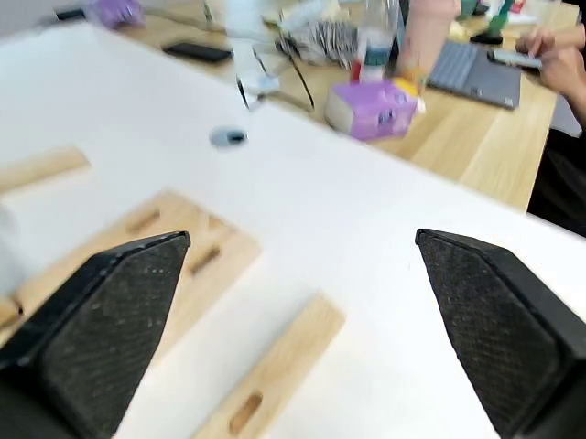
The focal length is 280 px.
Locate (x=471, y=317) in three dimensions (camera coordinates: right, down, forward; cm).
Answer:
(4.4, 2.3, 7.1)

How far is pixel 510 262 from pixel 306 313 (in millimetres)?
209

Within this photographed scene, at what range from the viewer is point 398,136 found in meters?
0.510

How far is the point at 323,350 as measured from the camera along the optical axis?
23.6 centimetres

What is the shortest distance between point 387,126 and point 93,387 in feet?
1.671

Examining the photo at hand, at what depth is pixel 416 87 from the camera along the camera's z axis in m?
0.561

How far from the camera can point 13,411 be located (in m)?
0.043

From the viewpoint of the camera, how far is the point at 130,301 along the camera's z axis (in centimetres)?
6.7

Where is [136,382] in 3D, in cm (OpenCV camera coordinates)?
(-4.1, 3.9, 7.1)

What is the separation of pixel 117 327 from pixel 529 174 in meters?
0.595

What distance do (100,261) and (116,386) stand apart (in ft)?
0.095

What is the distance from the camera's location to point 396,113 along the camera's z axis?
471 millimetres

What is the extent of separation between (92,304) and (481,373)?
3.52 inches

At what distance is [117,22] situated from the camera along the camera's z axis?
2.691 feet

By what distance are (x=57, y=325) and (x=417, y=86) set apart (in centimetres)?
66.0

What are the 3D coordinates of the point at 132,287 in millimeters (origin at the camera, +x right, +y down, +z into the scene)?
(-40, 14, 68)

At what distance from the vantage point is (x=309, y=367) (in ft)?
0.747

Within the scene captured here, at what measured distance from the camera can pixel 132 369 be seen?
69mm
